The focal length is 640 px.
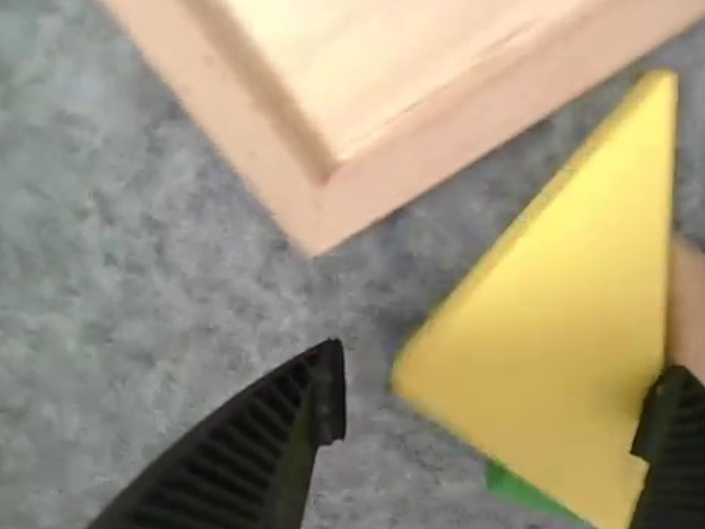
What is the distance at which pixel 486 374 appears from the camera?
0.113 m

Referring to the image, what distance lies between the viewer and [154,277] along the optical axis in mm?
130

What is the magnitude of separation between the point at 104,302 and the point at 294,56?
0.063m

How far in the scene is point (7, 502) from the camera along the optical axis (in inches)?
6.27

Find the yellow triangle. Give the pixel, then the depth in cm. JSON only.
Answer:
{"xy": [567, 325], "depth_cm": 10.8}

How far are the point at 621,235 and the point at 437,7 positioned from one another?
48 millimetres

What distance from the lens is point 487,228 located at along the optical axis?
0.394 ft

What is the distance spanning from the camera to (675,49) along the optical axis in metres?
0.104

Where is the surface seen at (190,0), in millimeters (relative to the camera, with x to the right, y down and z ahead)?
(-26, -42, 106)

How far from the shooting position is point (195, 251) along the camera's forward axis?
0.127m

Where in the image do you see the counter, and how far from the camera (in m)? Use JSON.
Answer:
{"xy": [56, 263], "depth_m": 0.130}

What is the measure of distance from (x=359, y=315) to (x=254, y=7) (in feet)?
0.197

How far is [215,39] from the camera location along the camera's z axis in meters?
0.108

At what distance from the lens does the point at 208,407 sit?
0.467ft

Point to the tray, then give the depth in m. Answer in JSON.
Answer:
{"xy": [396, 154], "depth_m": 0.110}

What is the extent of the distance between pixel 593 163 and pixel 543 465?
5.9 cm

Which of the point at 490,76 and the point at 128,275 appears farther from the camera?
the point at 128,275

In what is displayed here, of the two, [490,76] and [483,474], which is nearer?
[490,76]

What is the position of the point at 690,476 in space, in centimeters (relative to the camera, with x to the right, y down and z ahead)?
(4.7, 3.0, 8.7)
